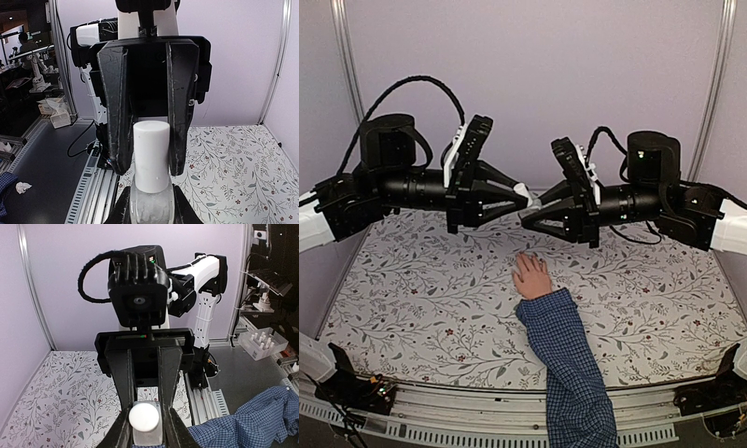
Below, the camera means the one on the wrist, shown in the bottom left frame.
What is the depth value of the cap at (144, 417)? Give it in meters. 0.075 meters
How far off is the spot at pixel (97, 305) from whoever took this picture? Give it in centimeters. 72.2 centimeters
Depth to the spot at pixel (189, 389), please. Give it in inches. 22.1 inches
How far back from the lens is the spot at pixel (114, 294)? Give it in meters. 0.089 meters
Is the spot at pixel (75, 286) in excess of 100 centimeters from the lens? no
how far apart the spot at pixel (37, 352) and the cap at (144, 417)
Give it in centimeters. 87.7 centimeters
